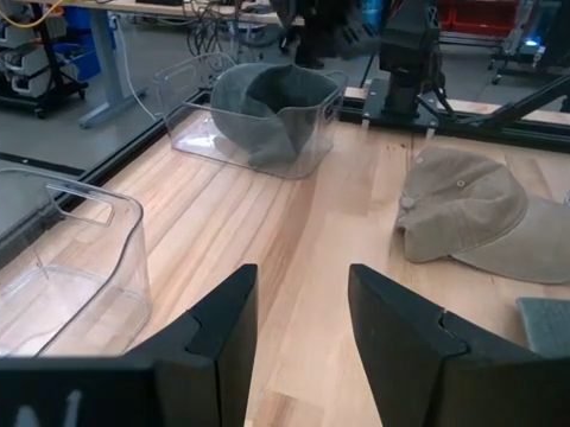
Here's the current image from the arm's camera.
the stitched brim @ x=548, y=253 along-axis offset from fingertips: 0.25 metres.
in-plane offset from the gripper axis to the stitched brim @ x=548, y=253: Right by 0.26 metres; down by 0.11 metres.
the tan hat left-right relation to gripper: Right.
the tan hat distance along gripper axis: 0.26 metres.
